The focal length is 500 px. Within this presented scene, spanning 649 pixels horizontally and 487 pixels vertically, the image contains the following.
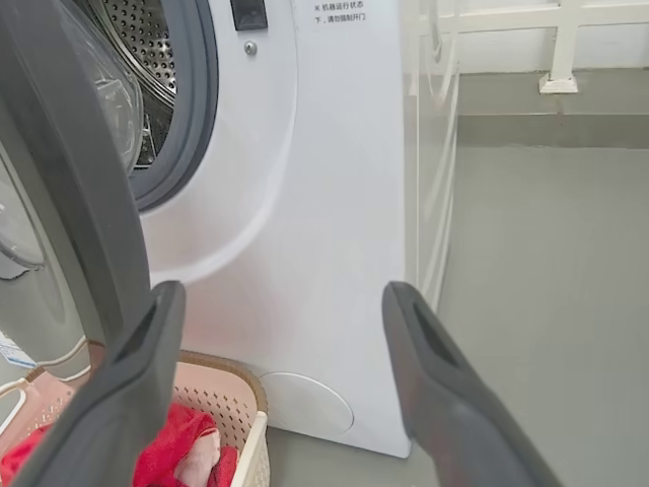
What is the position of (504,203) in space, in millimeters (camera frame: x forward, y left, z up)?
(880, -299, 67)

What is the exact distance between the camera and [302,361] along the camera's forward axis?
1.493ft

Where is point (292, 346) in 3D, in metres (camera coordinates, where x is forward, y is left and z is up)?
(0.447, 0.030, -0.091)

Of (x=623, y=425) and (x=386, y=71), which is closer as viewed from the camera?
(x=386, y=71)

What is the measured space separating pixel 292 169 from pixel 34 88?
200 millimetres

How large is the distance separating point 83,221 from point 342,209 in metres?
0.195

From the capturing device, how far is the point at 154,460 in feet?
1.446

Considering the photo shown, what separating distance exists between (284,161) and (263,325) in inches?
6.61

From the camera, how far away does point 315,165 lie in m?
0.326

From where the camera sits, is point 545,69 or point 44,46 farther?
point 545,69

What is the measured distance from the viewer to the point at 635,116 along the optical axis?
3.077 ft

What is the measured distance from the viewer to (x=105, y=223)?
0.181 metres

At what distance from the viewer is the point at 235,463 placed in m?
0.487

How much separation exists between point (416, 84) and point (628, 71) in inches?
39.85

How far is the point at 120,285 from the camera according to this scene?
19.8 centimetres

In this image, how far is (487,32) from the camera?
3.408ft

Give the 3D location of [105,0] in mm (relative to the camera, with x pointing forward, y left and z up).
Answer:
(636, 299, 332)

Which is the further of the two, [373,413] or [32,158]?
[373,413]

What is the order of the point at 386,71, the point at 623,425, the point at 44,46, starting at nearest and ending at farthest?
the point at 44,46, the point at 386,71, the point at 623,425

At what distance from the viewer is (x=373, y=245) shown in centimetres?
35.0

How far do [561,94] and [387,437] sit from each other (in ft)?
2.692

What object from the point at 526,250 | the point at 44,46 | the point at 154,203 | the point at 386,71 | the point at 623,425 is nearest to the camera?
the point at 44,46

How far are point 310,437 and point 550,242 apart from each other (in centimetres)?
47.0
